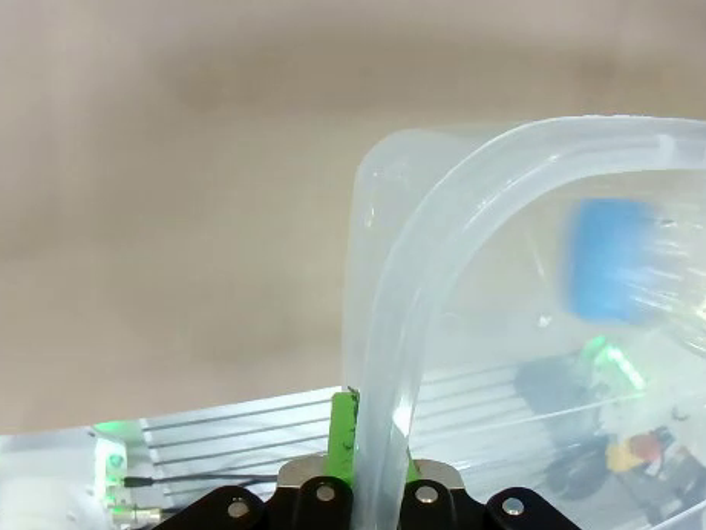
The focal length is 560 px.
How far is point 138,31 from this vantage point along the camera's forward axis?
0.30 meters

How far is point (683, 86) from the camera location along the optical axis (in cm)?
42.1

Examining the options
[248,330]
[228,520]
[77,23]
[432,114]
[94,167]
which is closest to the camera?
[228,520]

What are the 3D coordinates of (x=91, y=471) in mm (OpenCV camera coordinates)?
(-286, 223, 531)

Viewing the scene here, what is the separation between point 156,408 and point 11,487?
0.23 metres

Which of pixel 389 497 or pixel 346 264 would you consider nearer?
pixel 389 497

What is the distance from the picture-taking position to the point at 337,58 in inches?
13.41

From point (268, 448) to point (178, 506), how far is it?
15.2cm

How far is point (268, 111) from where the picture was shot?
0.34m

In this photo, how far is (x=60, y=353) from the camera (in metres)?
0.38

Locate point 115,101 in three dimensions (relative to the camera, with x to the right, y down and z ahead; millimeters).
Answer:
(-146, -103, 314)

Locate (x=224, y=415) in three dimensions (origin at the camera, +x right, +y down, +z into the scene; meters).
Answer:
(-0.151, 0.177, 0.627)

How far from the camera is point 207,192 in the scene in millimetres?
357

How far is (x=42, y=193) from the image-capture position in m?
0.32

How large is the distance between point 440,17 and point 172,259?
246 mm

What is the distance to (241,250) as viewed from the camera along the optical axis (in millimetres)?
383

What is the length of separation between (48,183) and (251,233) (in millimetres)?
144

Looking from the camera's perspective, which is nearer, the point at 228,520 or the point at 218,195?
the point at 228,520

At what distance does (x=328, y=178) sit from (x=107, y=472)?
0.43 metres

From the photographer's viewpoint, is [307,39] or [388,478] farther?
[307,39]

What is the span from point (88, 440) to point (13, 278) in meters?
0.29

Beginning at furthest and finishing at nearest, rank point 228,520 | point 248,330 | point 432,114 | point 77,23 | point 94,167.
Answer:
point 248,330 > point 432,114 > point 94,167 > point 77,23 > point 228,520

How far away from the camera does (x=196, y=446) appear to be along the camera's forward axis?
634mm
